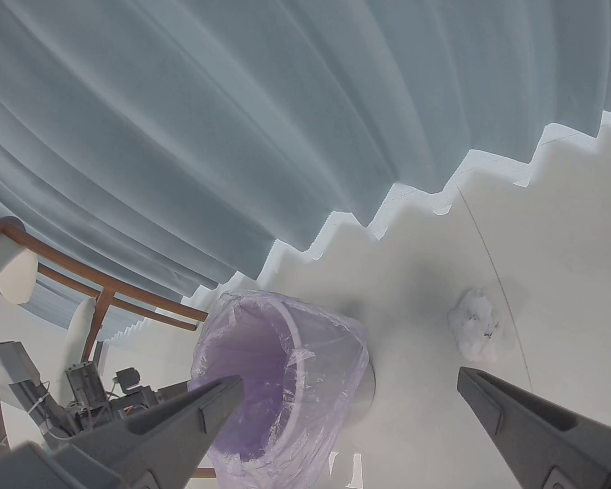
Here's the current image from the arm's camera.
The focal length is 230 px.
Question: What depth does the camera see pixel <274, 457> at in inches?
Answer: 6.7 inches

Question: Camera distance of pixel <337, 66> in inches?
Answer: 13.0 inches

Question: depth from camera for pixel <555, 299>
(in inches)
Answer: 8.5 inches

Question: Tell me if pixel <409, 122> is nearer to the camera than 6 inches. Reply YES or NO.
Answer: NO

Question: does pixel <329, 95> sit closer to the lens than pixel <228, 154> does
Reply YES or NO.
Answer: YES

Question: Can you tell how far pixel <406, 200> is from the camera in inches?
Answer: 19.9 inches

